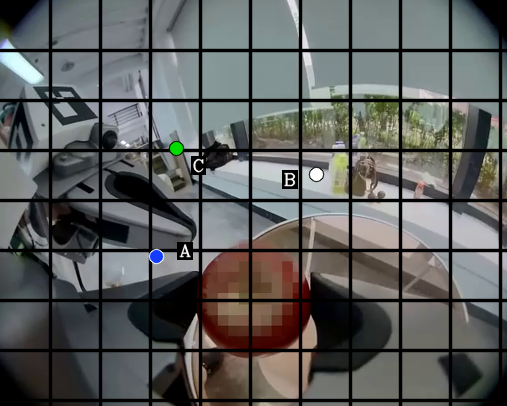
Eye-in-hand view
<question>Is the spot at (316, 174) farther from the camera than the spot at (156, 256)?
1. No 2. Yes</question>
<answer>1</answer>
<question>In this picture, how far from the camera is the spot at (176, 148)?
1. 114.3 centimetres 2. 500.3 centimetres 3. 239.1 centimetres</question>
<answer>3</answer>
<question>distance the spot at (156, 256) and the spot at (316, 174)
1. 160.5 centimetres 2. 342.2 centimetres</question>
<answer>1</answer>
